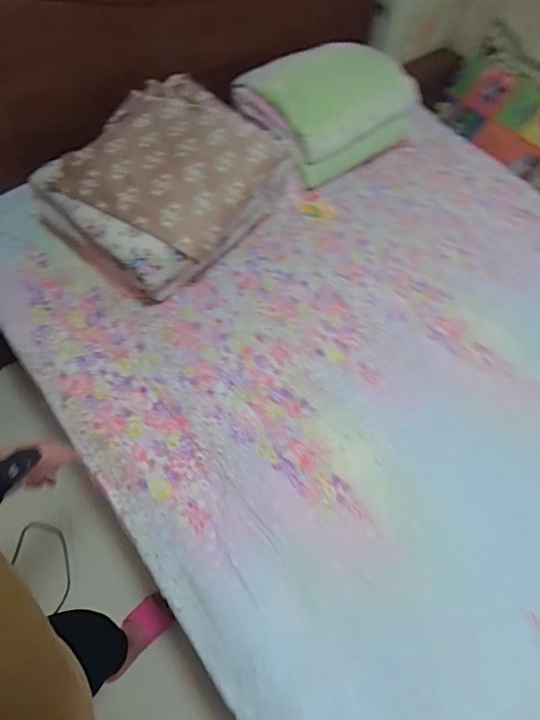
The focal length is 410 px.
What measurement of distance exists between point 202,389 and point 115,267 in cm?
42.2

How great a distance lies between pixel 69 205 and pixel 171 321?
0.40 m

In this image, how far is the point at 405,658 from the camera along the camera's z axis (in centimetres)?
79.4

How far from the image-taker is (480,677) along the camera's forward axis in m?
0.78

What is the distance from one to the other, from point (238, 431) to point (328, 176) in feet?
3.31

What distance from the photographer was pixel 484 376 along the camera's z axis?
3.788 ft

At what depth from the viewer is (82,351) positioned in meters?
1.08

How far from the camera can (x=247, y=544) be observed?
0.88 meters

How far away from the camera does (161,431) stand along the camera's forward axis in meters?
1.00

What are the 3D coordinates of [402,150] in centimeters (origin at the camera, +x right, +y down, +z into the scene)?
(51.5, -81.1, 158.0)

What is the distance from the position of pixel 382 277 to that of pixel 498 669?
988 millimetres

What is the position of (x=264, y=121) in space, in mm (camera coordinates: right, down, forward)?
(-21, -854, 1461)

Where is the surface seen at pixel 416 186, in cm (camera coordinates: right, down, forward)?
(54.7, -64.8, 152.0)

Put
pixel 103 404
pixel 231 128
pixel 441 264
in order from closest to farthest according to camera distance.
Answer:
pixel 103 404
pixel 231 128
pixel 441 264

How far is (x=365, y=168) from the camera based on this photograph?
1534mm

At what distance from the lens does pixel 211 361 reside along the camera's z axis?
1100mm

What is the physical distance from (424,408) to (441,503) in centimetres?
25.3

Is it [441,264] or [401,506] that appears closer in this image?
[401,506]

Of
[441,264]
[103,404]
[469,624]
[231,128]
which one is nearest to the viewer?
[469,624]

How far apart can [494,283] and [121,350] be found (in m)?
1.15

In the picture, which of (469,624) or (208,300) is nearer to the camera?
(469,624)

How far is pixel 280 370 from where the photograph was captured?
112.4 centimetres
